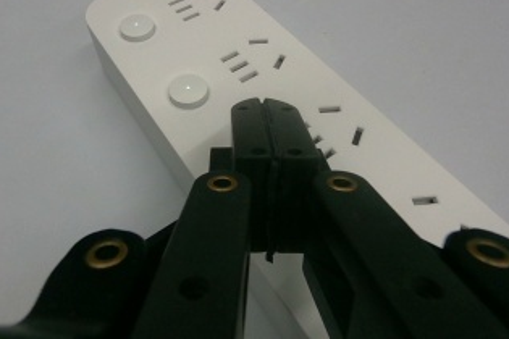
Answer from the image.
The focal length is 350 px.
Operator: How wide does the round switch button at column 136, row 28 measure?
Robot: 1.4cm
Operator: Along the viewing direction, how far away is the round switch button at column 136, row 28?
Robot: 14.3cm
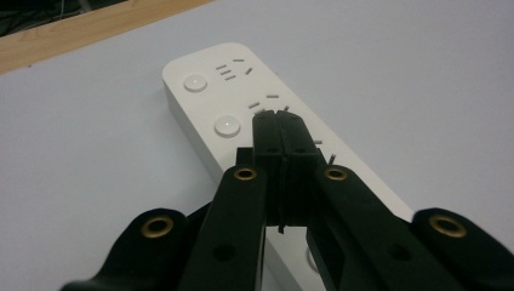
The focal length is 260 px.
Operator: Along the viewing direction, how far away is the round switch button at column 227, row 125?
Robot: 15.0cm
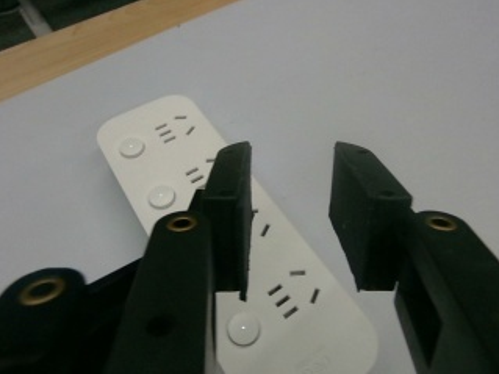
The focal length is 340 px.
Operator: Along the viewing direction, how far away is the round switch button at column 244, row 323?
Robot: 15.4cm
